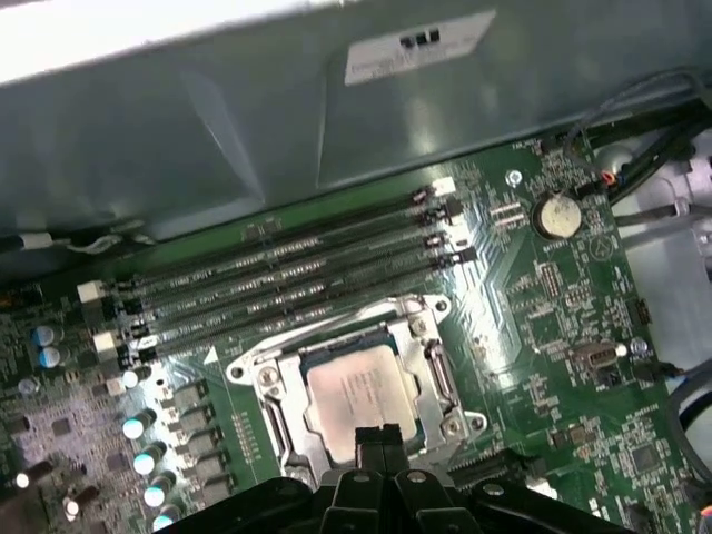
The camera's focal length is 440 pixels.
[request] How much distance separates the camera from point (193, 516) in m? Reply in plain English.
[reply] Point (193, 516) lies at roughly 0.090 meters from the camera.
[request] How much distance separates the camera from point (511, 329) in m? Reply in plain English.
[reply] Point (511, 329) lies at roughly 0.204 meters from the camera.
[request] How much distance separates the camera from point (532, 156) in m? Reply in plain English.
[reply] Point (532, 156) lies at roughly 0.209 meters from the camera.
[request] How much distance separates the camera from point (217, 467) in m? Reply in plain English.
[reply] Point (217, 467) lies at roughly 0.181 meters from the camera.
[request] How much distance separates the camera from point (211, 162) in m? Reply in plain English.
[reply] Point (211, 162) lies at roughly 0.122 meters from the camera.
